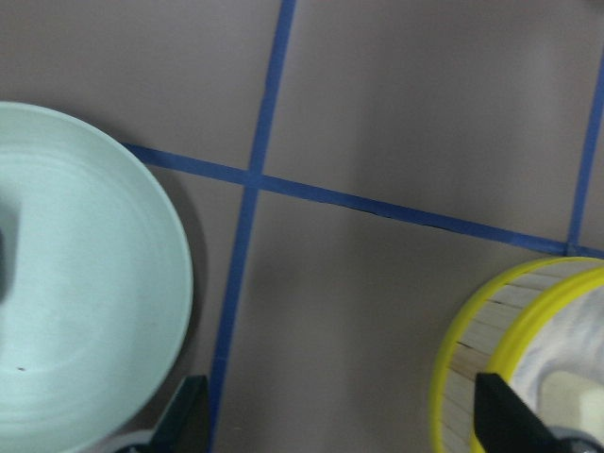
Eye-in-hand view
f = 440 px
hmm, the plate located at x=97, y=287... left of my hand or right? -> left
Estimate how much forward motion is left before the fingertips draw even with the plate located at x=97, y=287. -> 10.8 cm
